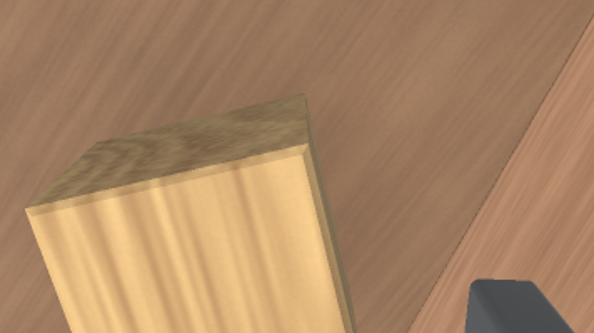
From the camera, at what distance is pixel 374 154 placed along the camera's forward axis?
0.609ft

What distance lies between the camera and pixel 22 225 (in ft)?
0.626

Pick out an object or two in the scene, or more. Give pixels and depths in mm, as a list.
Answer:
- cube (204, 272): 135 mm

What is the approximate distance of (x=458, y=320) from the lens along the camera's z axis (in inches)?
7.77

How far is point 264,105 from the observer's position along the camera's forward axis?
0.176 meters

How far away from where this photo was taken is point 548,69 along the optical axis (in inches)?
7.08

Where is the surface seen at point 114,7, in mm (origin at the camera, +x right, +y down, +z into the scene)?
(-44, -38, 175)

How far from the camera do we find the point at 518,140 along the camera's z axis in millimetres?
185

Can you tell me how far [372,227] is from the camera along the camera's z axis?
0.191 m

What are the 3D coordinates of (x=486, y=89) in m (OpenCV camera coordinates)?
(0.047, -0.019, 0.181)

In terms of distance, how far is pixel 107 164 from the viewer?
6.07 inches
